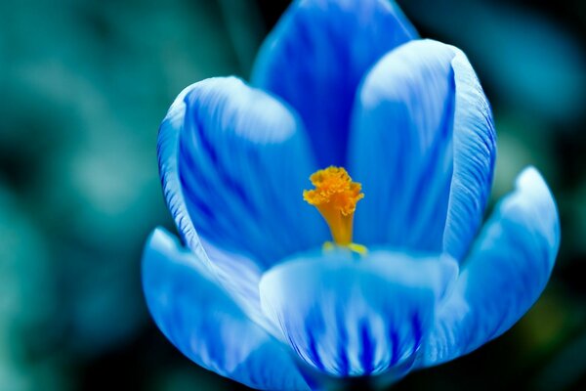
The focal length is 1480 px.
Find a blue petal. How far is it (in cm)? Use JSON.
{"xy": [421, 150], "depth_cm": 21.9}
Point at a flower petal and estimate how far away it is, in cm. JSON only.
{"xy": [221, 260], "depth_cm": 21.2}
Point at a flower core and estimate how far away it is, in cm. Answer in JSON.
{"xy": [336, 202], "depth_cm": 21.5}
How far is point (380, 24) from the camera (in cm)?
22.0
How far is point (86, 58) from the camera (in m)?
0.278
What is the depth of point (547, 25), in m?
0.279
